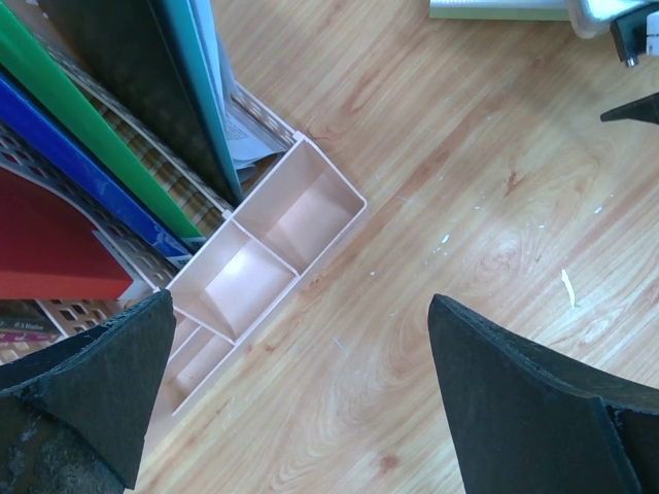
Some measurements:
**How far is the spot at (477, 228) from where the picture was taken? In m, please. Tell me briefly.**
Depth: 0.394 meters.

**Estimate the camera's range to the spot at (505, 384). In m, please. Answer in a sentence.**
It's roughly 0.096 meters from the lens.

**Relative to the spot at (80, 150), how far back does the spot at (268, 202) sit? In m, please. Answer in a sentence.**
The spot at (268, 202) sits 0.184 meters further back.

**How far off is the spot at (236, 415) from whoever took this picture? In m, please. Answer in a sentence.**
The spot at (236, 415) sits about 0.402 meters away.

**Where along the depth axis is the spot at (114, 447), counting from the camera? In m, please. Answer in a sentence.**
The spot at (114, 447) sits about 0.099 meters away.

